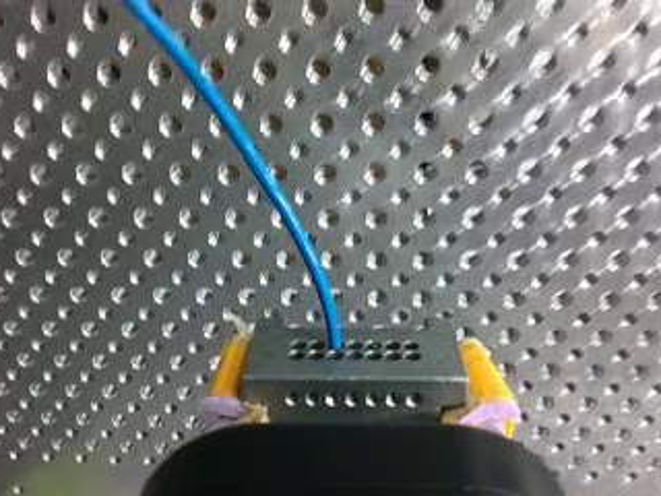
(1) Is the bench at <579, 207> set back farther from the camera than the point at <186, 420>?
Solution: no
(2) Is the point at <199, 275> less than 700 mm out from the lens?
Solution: yes
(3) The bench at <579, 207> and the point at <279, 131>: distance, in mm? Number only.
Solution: 123
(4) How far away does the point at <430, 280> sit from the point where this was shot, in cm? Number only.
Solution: 27.1
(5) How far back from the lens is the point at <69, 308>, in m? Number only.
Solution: 0.301
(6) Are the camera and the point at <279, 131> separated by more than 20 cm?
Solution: yes
